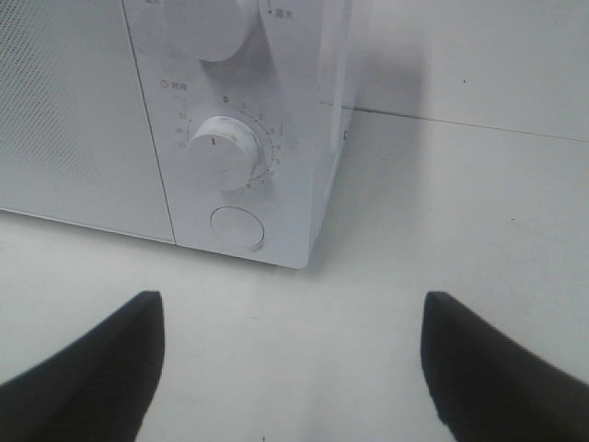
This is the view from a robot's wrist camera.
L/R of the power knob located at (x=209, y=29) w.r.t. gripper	left
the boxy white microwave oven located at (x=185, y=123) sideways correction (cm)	left by 5.6
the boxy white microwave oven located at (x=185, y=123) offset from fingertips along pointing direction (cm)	14.8
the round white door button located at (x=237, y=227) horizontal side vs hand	left
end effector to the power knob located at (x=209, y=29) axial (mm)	105
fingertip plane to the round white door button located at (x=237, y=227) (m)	0.168
